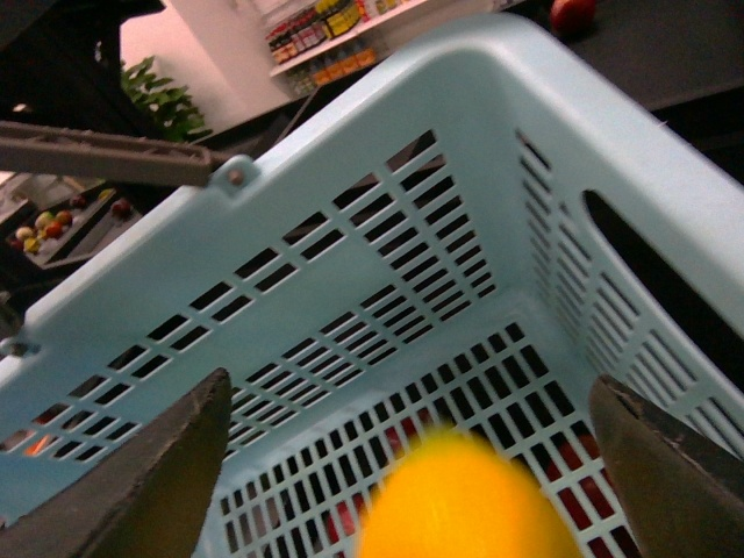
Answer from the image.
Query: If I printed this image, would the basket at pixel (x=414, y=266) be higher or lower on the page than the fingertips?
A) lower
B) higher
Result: B
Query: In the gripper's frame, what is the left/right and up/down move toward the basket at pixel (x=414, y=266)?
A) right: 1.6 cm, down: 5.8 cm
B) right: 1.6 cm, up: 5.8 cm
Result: A
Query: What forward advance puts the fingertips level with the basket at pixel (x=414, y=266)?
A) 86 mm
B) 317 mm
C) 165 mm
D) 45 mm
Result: C
